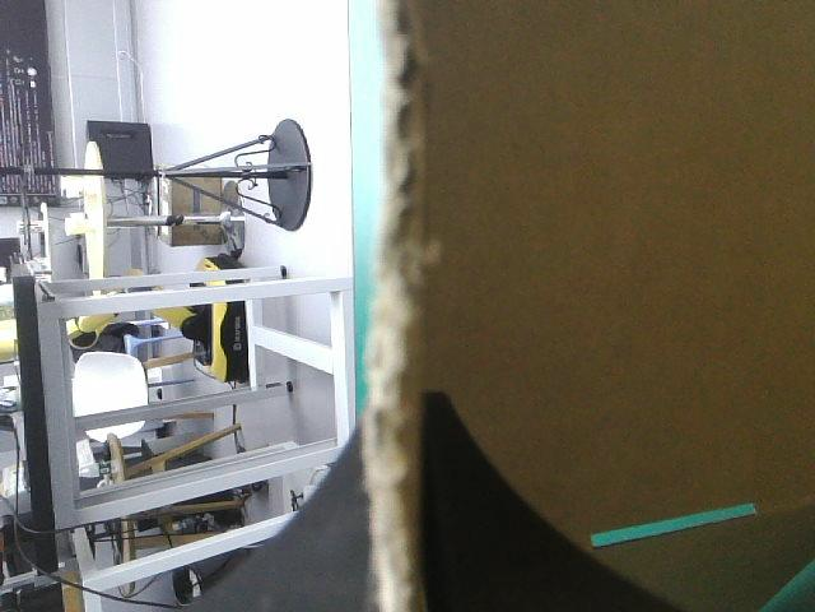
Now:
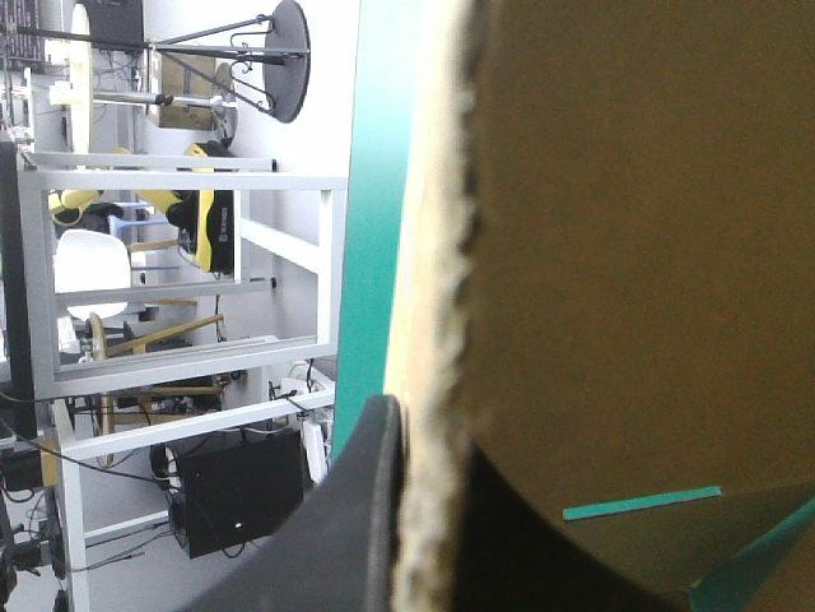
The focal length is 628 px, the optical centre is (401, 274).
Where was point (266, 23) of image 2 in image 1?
[268, 142]
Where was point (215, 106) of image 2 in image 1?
[224, 221]
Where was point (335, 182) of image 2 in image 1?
[343, 283]
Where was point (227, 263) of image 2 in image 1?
[242, 371]
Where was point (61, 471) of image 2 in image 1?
[83, 604]
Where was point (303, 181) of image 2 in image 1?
[313, 285]
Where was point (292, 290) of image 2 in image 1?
[308, 393]
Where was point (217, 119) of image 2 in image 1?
[226, 233]
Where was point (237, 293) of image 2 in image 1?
[254, 401]
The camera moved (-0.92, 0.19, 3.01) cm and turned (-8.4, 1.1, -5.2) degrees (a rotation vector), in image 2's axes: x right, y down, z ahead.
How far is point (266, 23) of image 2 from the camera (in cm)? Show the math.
Match in image 1: (268, 142)
Lens distortion: small
Corrected for the turn = (268, 142) rotated by (8.4, -1.1, 5.2) degrees = (267, 28)
Shift in y = 28 − 23 = 5 px, too small to triangulate
Depth ≈ 302.7 cm
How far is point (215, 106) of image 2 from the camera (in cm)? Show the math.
Match in image 1: (224, 221)
Lens distortion: small
Corrected for the turn = (224, 221) rotated by (8.4, -1.1, 5.2) degrees = (216, 109)
Shift in y = 109 − 106 = 3 px, too small to triangulate
Depth ≈ 365.7 cm
